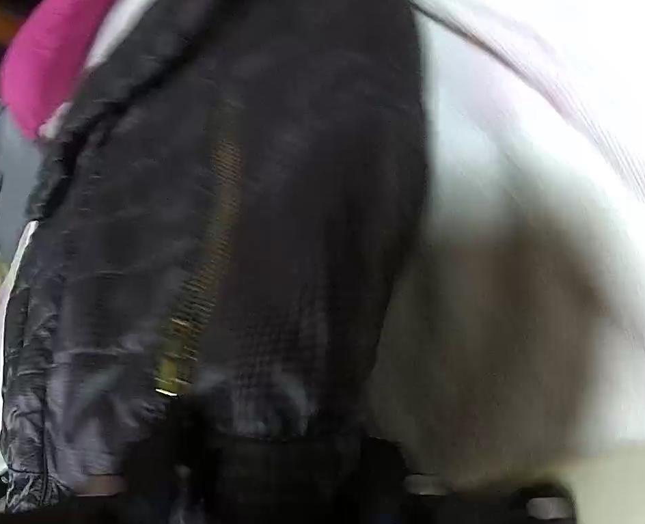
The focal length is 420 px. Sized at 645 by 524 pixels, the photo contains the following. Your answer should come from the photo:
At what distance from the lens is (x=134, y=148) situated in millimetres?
249

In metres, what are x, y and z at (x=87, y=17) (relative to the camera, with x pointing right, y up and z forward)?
(-0.393, 0.452, 0.568)

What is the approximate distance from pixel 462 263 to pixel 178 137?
0.16 m

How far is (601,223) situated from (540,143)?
2.8 cm

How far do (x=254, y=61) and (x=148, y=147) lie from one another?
9.5cm

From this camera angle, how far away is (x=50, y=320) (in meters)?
0.25

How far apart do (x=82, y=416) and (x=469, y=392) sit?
154mm

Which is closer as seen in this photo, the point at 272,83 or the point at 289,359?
the point at 289,359

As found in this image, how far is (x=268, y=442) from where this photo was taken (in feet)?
0.28

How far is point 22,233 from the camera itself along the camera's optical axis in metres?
0.71

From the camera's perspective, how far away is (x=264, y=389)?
0.09 m

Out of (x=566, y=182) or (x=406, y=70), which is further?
(x=406, y=70)

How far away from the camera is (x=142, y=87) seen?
0.872 ft

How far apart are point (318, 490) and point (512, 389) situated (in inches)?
2.11

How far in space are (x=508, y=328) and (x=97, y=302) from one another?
17.7cm

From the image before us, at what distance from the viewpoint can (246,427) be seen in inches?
3.53

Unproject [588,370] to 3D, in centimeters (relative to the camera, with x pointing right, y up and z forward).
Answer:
(6.5, -2.4, 8.3)

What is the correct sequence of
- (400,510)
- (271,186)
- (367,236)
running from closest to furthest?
(400,510) < (367,236) < (271,186)

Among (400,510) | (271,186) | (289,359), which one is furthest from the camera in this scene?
(271,186)

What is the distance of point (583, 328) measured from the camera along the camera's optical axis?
8.7 centimetres

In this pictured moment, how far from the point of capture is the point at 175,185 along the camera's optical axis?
7.27 inches

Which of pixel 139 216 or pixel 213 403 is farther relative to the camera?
pixel 139 216

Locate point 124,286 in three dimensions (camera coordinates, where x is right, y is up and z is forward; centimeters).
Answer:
(-8.9, -1.0, 17.4)
